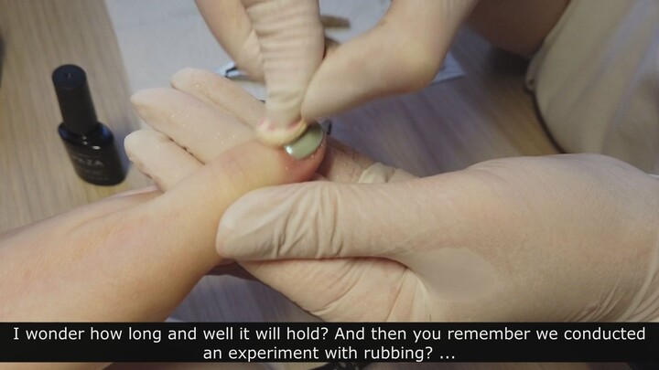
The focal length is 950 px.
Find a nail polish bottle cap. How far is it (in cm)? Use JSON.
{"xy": [74, 99], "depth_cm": 49.2}
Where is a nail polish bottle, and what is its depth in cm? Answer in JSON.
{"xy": [85, 130], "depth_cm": 51.5}
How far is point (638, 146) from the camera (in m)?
0.512
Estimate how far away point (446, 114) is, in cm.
58.9
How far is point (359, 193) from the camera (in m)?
0.417
